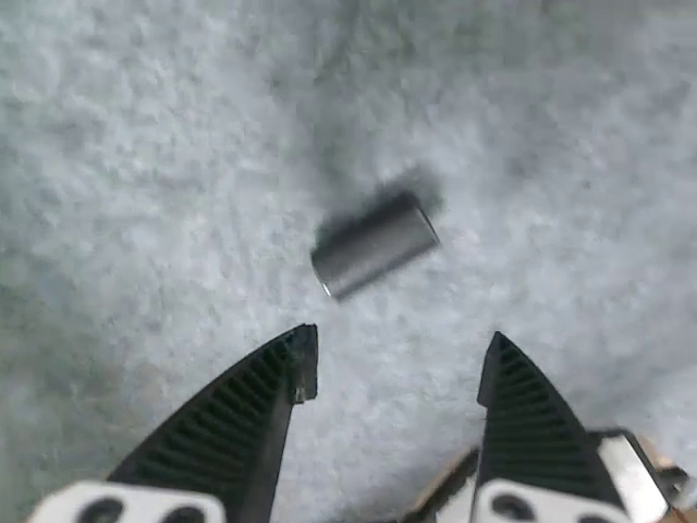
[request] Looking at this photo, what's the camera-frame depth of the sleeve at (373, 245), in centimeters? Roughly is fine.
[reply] 13
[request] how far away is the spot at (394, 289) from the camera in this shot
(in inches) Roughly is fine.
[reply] 6
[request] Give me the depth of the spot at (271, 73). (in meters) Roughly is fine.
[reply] 0.12
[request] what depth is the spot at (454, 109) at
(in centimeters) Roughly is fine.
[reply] 13
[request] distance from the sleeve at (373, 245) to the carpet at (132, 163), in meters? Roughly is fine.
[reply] 0.07
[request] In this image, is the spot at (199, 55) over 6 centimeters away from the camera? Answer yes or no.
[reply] Yes
